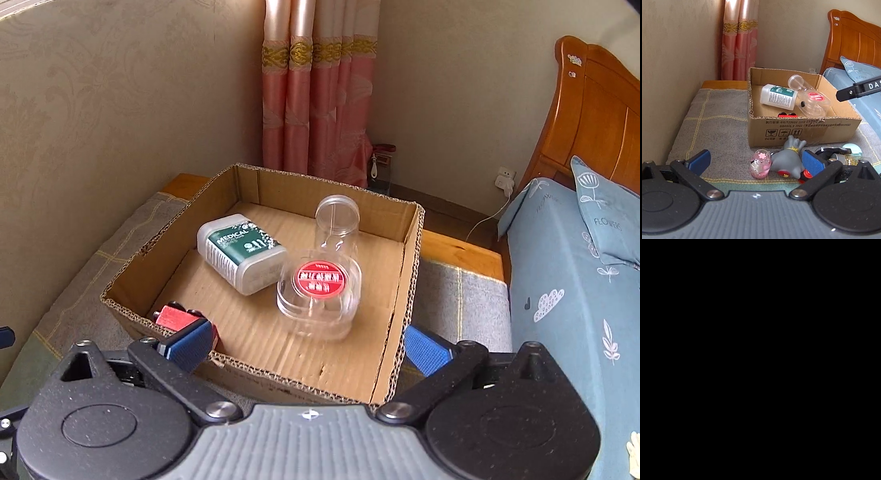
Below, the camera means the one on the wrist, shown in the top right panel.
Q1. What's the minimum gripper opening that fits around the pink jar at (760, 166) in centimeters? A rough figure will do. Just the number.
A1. 3

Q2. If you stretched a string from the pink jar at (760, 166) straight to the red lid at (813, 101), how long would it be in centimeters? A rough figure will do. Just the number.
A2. 21

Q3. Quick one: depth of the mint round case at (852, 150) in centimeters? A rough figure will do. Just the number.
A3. 26

